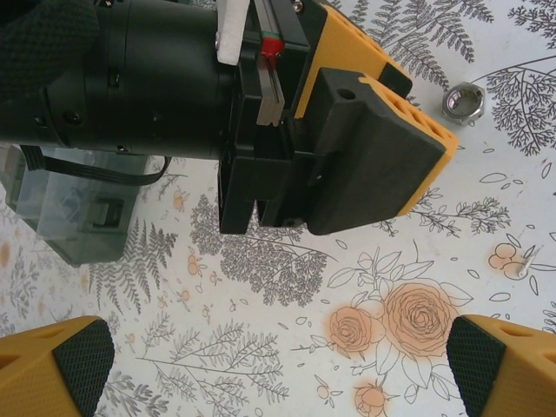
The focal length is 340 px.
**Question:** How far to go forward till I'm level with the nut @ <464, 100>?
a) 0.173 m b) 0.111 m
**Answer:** b

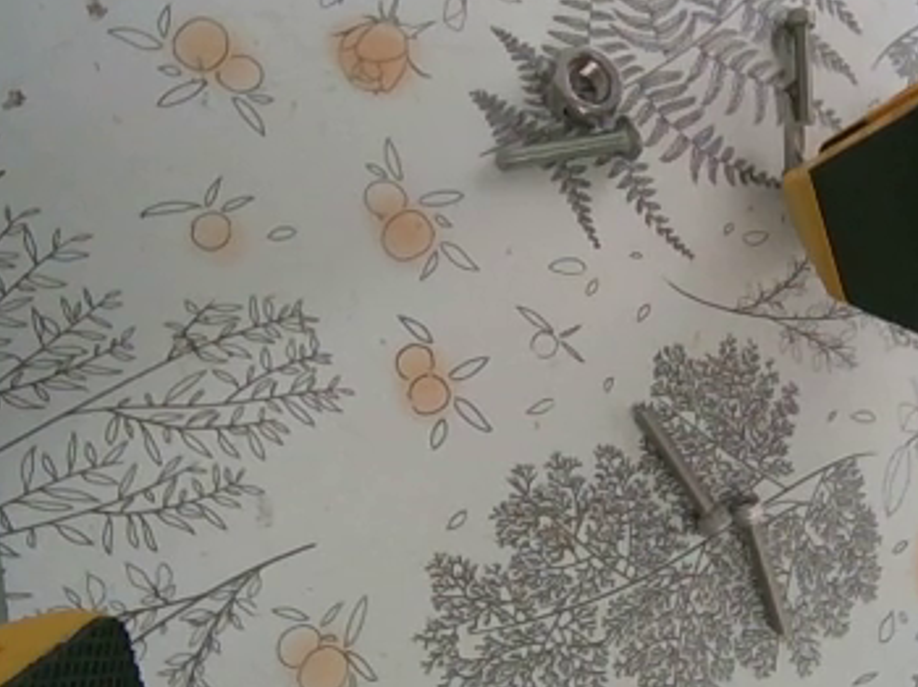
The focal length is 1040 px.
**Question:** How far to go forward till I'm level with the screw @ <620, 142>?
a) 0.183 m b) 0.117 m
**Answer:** a

